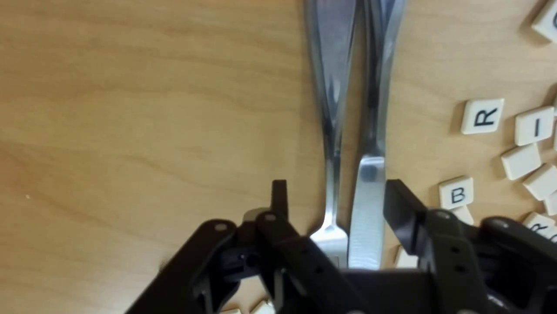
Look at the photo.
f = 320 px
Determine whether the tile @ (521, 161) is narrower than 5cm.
Yes

